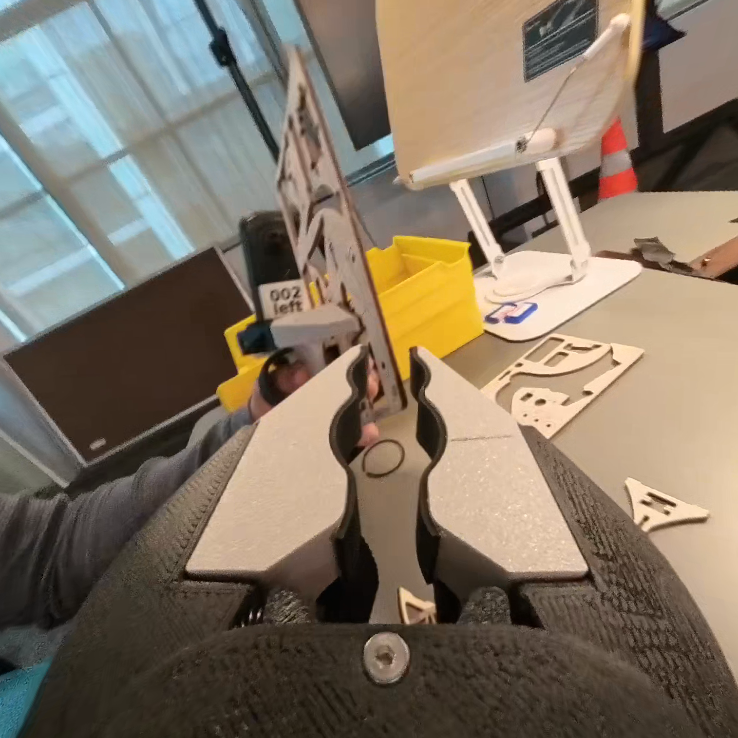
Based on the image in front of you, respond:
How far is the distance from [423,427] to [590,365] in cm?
27.2

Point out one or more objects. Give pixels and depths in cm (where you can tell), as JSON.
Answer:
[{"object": "white book stand", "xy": [530, 272], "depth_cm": 50.0}, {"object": "cut-out wooden sheet", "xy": [560, 373], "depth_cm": 32.2}, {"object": "grey table", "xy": [732, 398], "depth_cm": 23.3}, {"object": "black ring", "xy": [382, 458]}, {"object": "yellow bin", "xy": [418, 292], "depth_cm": 39.1}]

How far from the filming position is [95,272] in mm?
2607

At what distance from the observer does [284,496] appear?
0.08 meters

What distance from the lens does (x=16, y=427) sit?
2481mm

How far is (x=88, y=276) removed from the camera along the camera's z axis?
2.61 m

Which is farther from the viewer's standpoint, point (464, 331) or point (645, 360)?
point (464, 331)

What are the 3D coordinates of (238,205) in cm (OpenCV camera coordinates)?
(-80.8, -103.3, 259.3)

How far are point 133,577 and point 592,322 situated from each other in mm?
401

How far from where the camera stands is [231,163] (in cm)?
249.5

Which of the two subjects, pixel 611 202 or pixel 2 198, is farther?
pixel 2 198

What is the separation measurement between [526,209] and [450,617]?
1.58m

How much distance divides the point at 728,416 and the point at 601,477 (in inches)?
3.30

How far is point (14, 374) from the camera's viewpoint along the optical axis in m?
2.60

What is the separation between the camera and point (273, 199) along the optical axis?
260.1cm

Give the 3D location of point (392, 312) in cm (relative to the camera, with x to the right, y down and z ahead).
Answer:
(2.6, -5.6, 39.2)

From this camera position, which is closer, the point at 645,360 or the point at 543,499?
the point at 543,499

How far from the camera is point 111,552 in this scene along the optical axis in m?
0.31
